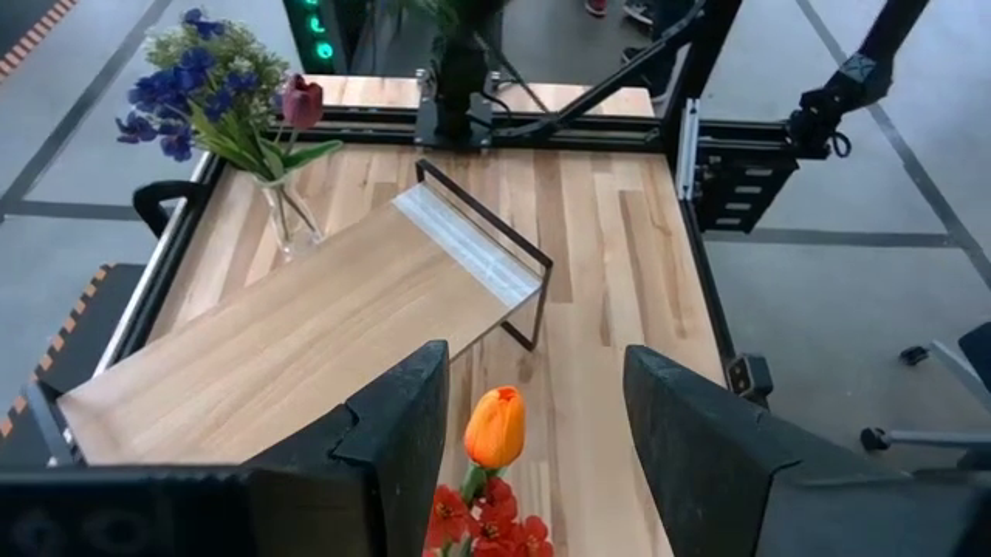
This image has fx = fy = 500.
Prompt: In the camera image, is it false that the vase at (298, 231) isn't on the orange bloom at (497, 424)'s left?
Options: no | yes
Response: yes

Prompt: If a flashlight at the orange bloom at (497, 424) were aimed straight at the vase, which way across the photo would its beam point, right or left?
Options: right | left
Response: left

